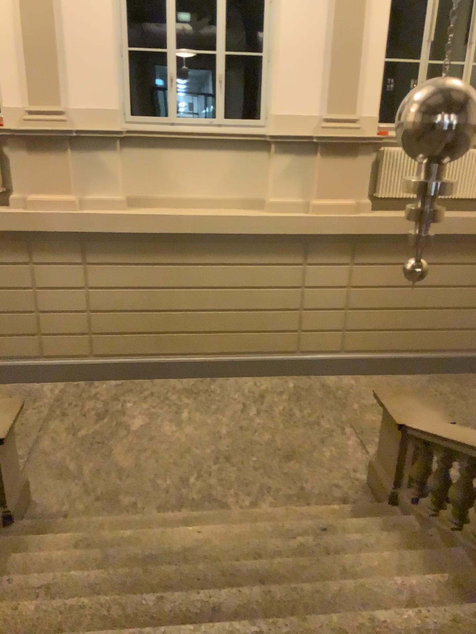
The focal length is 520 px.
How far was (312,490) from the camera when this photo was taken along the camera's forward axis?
4.76 m

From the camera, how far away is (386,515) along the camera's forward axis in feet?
13.5

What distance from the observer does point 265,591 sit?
2885mm

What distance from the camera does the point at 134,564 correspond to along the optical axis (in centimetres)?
327

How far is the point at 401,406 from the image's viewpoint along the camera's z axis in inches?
172

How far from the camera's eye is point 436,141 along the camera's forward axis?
11.9ft

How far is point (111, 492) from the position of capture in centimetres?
470

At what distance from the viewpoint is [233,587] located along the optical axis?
2.96 m

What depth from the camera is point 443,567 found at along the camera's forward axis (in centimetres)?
319

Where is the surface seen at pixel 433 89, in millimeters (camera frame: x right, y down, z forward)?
(1335, -1499, 3555)

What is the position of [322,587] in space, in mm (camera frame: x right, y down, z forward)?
(472, 1535, 2904)

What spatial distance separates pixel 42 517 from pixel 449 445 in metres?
3.13

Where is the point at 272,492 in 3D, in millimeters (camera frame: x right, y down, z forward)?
(319, 1637, 4691)

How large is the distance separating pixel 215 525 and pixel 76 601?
1.32 meters
